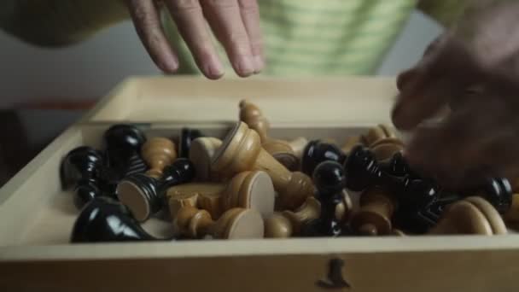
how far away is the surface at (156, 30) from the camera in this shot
25.6 inches
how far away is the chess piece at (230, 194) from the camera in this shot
21.8 inches
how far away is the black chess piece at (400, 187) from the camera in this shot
22.5 inches
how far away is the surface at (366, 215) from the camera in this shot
21.2 inches
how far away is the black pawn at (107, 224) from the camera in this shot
18.9 inches
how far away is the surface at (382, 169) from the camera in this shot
22.9 inches
